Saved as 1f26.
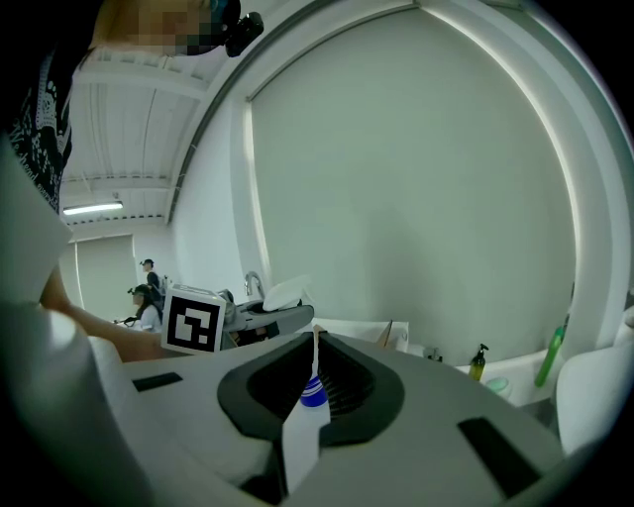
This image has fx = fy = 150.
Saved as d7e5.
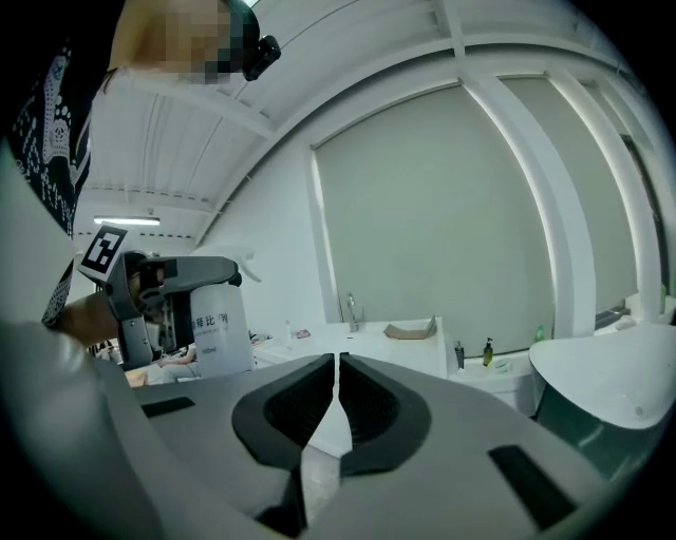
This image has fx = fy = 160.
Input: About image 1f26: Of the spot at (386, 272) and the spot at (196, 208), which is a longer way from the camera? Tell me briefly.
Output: The more distant is the spot at (196, 208).
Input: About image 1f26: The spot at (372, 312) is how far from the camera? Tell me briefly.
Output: I'd say 0.620m.
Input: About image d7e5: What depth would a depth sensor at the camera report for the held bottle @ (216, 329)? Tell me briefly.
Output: Close to 0.135m.
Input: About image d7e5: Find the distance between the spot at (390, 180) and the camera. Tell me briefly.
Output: Roughly 1.069m.
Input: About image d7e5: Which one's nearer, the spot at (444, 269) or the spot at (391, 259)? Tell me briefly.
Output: The spot at (444, 269), by the look of it.
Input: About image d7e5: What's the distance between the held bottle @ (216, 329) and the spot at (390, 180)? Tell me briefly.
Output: I'd say 1.293m.
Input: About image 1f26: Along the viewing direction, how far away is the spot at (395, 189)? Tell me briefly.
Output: 0.502m or so.
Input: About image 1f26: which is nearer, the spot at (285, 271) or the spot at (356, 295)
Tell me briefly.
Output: Going with the spot at (356, 295).
